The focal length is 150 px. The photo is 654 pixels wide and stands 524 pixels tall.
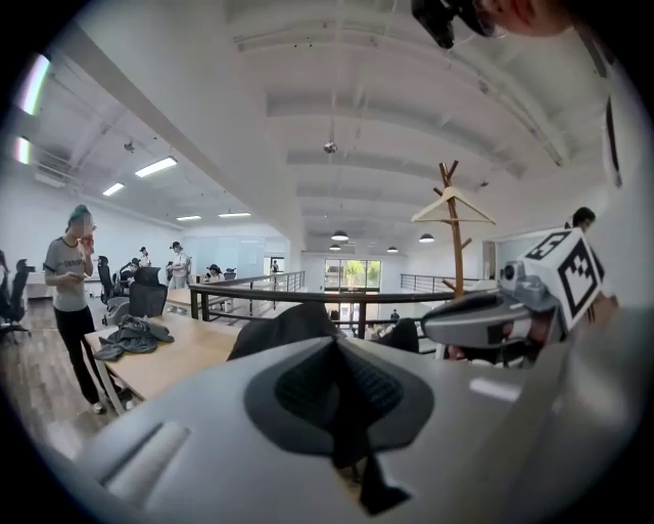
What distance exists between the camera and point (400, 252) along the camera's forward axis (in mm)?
7284

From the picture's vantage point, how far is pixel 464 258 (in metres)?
4.740

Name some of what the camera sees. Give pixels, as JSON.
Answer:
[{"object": "clothing", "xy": [292, 322]}]

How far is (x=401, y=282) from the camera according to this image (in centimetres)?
733.2

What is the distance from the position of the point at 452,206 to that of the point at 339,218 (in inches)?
225.26

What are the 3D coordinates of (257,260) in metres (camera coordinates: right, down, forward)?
(-2.811, -0.014, 5.608)

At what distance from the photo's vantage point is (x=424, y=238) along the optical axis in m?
4.812

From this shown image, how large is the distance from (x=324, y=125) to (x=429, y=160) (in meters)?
2.616

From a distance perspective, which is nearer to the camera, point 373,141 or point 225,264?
point 373,141

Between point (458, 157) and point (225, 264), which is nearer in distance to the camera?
point (458, 157)

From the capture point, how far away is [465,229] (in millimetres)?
4670

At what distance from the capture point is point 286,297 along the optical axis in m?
1.222

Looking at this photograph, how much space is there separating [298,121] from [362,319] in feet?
10.951

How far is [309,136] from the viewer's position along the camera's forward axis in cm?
266.1

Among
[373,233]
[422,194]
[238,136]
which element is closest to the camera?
[238,136]

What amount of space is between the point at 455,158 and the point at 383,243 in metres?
4.748

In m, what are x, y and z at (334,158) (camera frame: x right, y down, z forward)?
(0.112, -2.486, 3.328)

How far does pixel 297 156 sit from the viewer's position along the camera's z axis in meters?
3.301
